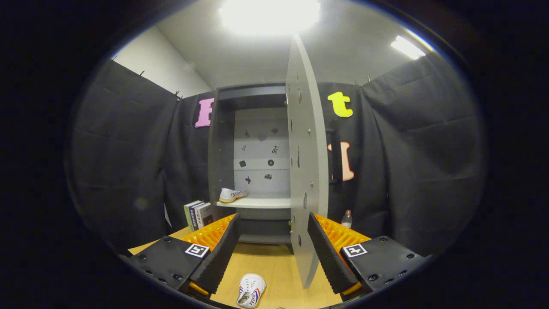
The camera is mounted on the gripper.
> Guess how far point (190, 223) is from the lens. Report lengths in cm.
54.2 cm
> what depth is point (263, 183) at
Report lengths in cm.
79.6 cm
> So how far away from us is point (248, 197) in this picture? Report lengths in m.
0.663 m
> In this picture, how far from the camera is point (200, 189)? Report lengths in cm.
83.7 cm
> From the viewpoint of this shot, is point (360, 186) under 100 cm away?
yes
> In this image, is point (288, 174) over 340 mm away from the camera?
yes
